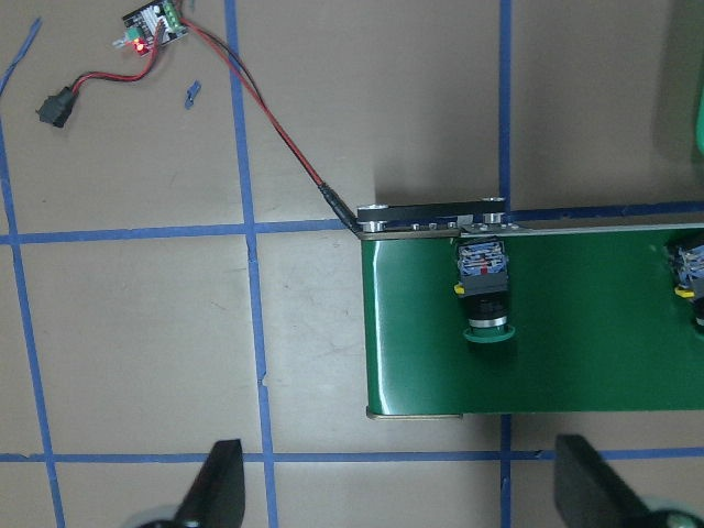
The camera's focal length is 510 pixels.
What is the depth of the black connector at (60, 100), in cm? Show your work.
Physical size ≈ 3.8 cm
Edges: (47, 122), (68, 88)
Apparent size = √((68 - 47)² + (122 - 88)²) = 40 px
Distance from the camera = focal length × physical size / apparent size = 510 × 3.8 / 40 = 48.5 cm
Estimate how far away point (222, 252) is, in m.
0.49
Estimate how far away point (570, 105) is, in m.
0.45
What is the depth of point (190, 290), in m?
0.50
